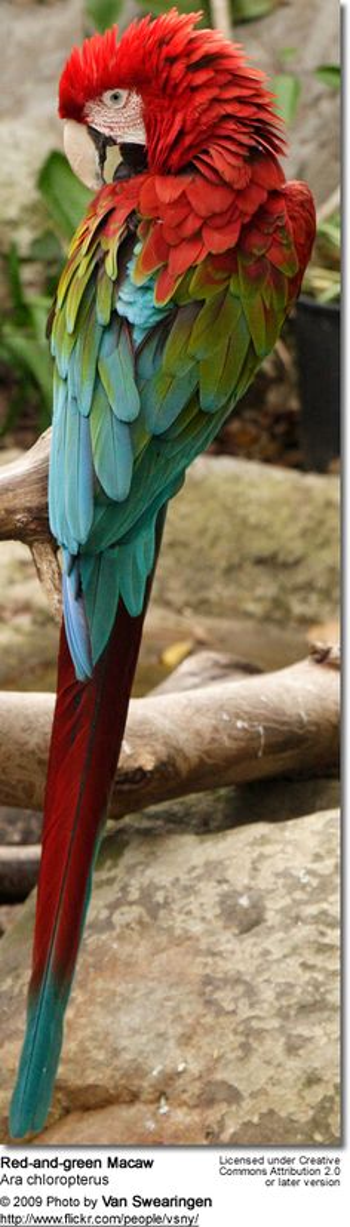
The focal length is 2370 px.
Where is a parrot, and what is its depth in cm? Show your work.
Pixel: (144, 400)
Edges: (28, 1129), (197, 18)
Size in pixels = √((197 - 28)² + (1129 - 18)²) = 1124 px
True size ≈ 85.0 cm
Depth = focal length × true size / size in pixels = 2370 × 85.0 / 1124 = 179.2 cm
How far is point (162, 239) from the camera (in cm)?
179.0
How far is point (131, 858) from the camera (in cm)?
232.2
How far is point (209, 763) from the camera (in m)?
2.34
